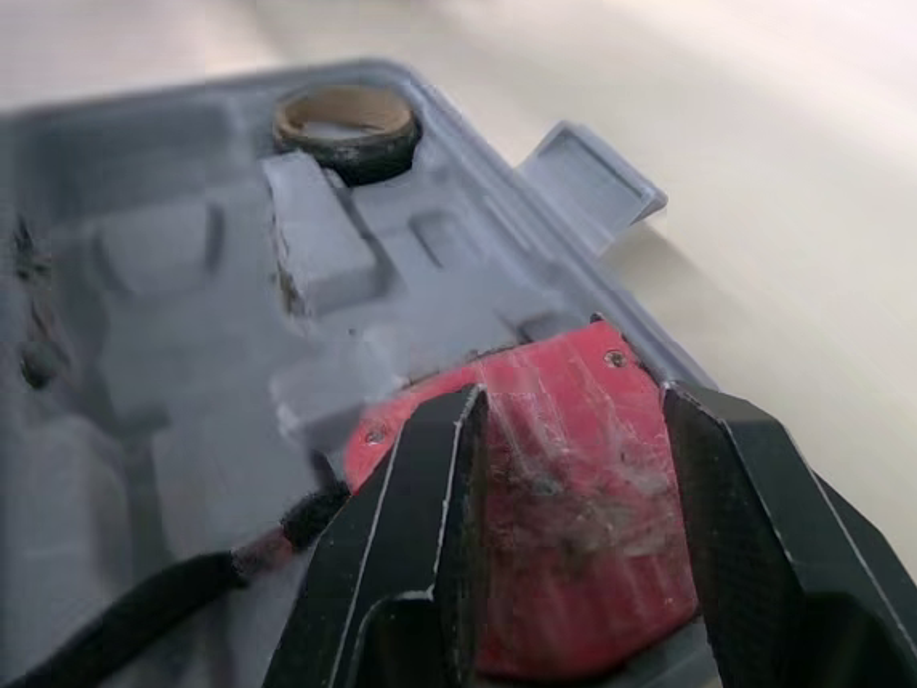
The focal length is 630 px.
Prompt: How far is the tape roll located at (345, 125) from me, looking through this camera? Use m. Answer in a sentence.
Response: In this image, the depth of the tape roll located at (345, 125) is roughly 0.176 metres.

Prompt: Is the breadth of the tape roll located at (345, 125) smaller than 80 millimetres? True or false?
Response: True.

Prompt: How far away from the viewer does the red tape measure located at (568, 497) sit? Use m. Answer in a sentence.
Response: The red tape measure located at (568, 497) has a depth from the camera of 0.097 metres.

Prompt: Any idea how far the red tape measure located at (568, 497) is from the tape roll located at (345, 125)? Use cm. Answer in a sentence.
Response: Going straight from the red tape measure located at (568, 497) to the tape roll located at (345, 125) covers 13.1 centimetres.

